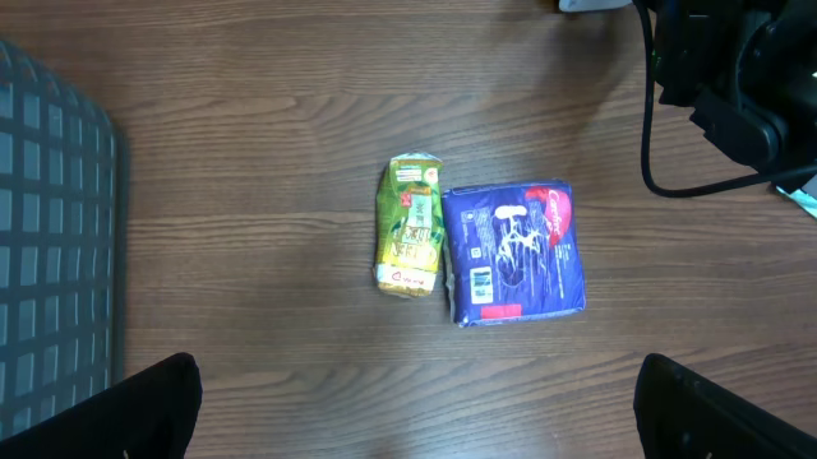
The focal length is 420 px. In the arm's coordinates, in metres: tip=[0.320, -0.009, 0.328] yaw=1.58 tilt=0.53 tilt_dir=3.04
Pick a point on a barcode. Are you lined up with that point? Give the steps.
Barcode: pixel (480, 273)
Where the gripper would land: (387, 288)
Offset right in the picture ≈ 0.084 m
Offset up in the picture ≈ 0.015 m
Picture right, in the arm's axes = (cos(yaw), sin(yaw)) = (cos(1.58), sin(1.58)) = (-0.009, 1.000)
Picture up, in the arm's axes = (-sin(yaw), cos(yaw)) = (-1.000, -0.009)
Move = offset right × picture right + offset up × picture up = 0.084 × (-0.009, 1.000) + 0.015 × (-1.000, -0.009) = (-0.016, 0.084) m
Target = tip + move = (0.320, -0.009) + (-0.016, 0.084) = (0.304, 0.075) m
Length of the move = √((-0.016)² + 0.084²) = 0.086 m
Lined up (within 0.02 m)? 0.086 ≥ 0.02, so no
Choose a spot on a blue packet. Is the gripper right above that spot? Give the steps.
Blue packet: pixel (515, 282)
Where the gripper would land: (387, 288)
Offset right in the picture ≈ 0.115 m
Offset up in the picture ≈ 0.007 m
Picture right, in the arm's axes = (cos(yaw), sin(yaw)) = (cos(1.58), sin(1.58)) = (-0.009, 1.000)
Picture up, in the arm's axes = (-sin(yaw), cos(yaw)) = (-1.000, -0.009)
Move = offset right × picture right + offset up × picture up = 0.115 × (-0.009, 1.000) + 0.007 × (-1.000, -0.009) = (-0.008, 0.115) m
Target = tip + move = (0.320, -0.009) + (-0.008, 0.115) = (0.312, 0.106) m
Length of the move = √((-0.008)² + 0.115²) = 0.115 m
Lined up (within 0.02 m)? 0.115 ≥ 0.02, so no
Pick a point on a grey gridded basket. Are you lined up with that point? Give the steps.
Grey gridded basket: pixel (64, 154)
Where the gripper would land: (387, 288)
Offset right in the picture ≈ -0.260 m
Offset up in the picture ≈ 0.109 m
Picture right, in the arm's axes = (cos(yaw), sin(yaw)) = (cos(1.58), sin(1.58)) = (-0.009, 1.000)
Picture up, in the arm's axes = (-sin(yaw), cos(yaw)) = (-1.000, -0.009)
Move = offset right × picture right + offset up × picture up = -0.260 × (-0.009, 1.000) + 0.109 × (-1.000, -0.009) = (-0.107, -0.261) m
Target = tip + move = (0.320, -0.009) + (-0.107, -0.261) = (0.213, -0.270) m
Length of the move = √((-0.107)² + (-0.261)²) = 0.282 m
Lined up (within 0.02 m)? 0.282 ≥ 0.02, so no
